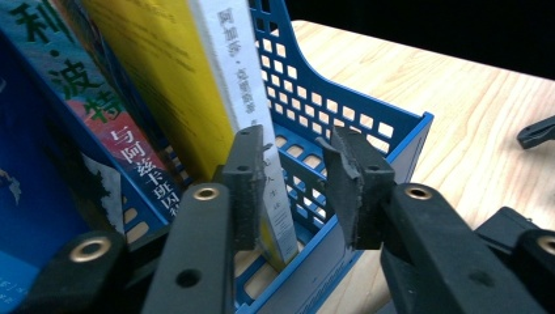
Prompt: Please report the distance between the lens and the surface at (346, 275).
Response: 216 mm

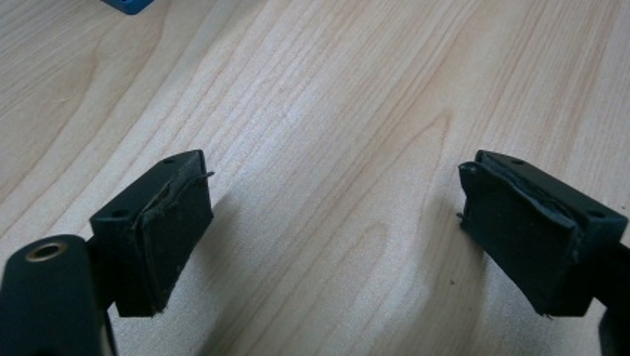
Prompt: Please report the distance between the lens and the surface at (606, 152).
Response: 111 mm

